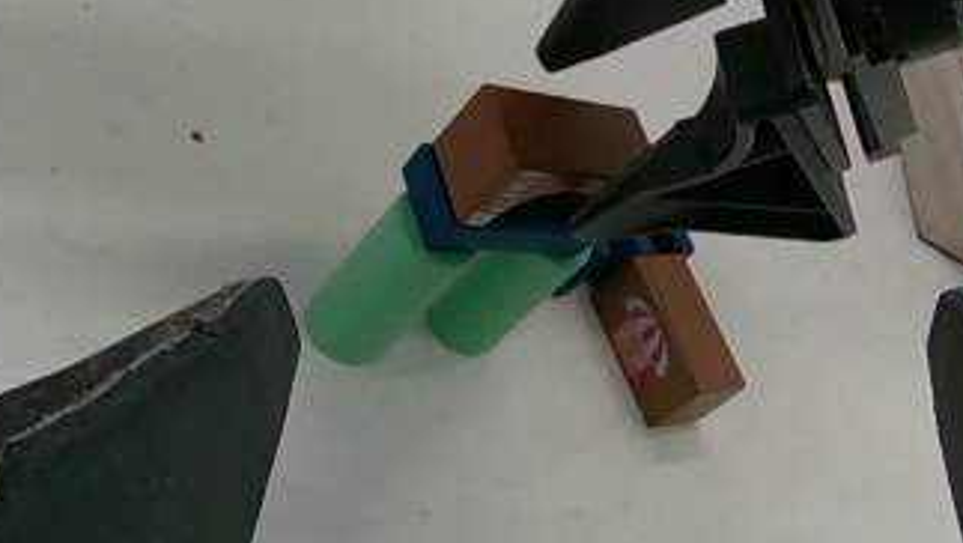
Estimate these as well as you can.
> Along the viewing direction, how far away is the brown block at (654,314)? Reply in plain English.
It's about 17.5 inches away.
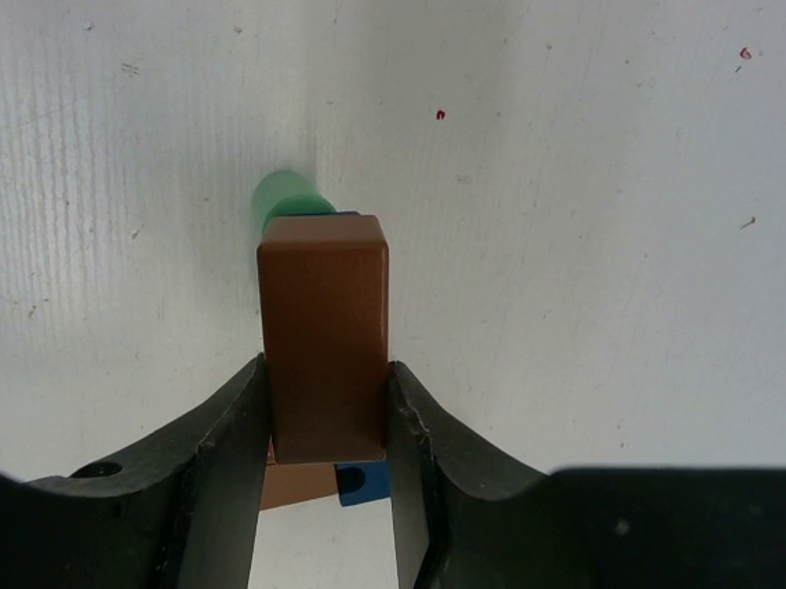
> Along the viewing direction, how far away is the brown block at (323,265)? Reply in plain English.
It's about 4.7 inches away.
